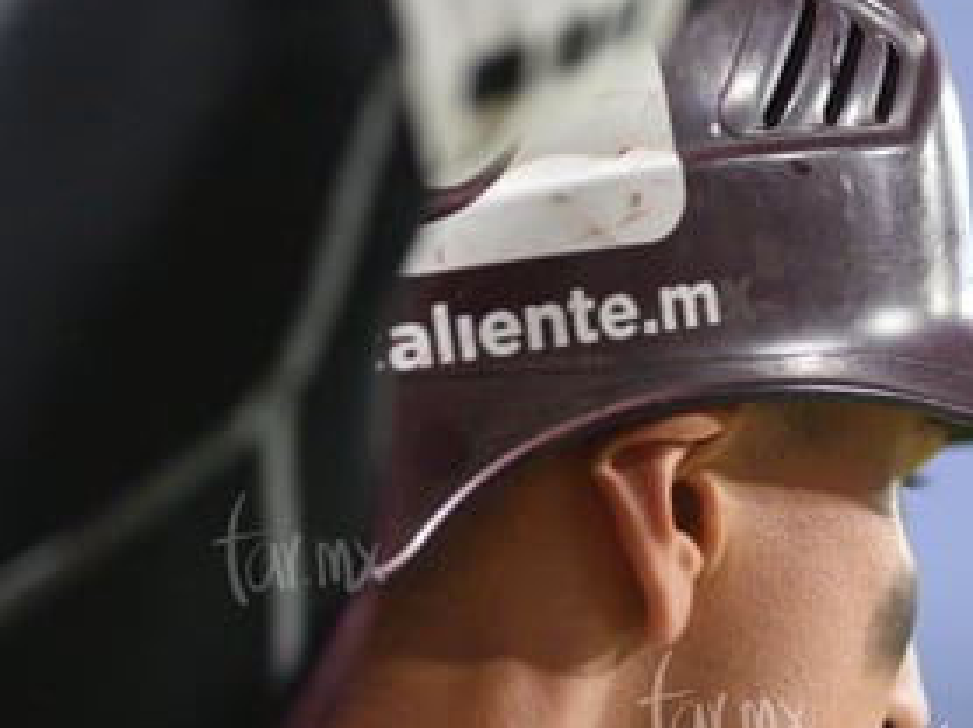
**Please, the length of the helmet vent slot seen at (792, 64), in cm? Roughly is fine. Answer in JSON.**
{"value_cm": 4}

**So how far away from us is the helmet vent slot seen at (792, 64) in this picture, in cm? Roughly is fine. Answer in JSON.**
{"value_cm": 138}

